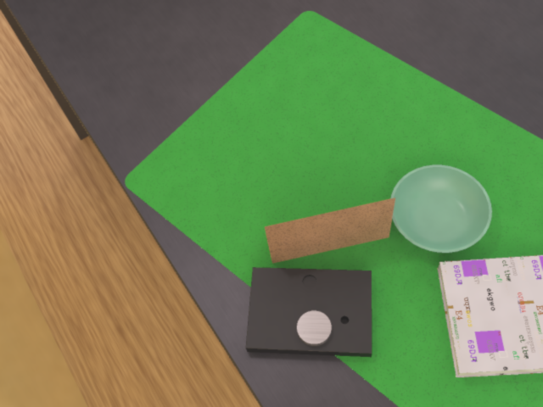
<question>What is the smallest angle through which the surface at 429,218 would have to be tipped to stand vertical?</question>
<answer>About 90°.</answer>
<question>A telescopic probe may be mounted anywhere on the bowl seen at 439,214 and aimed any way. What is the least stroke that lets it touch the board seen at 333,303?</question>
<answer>About 5.2 cm.</answer>
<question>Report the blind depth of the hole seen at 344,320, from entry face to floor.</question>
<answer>About 1.1 cm.</answer>
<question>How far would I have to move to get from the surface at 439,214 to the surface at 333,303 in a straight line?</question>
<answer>About 17.0 cm.</answer>
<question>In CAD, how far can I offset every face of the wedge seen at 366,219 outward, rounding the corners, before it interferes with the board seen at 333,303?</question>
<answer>About 1.2 cm.</answer>
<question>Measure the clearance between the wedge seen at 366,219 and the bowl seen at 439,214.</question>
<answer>About 0.4 cm.</answer>
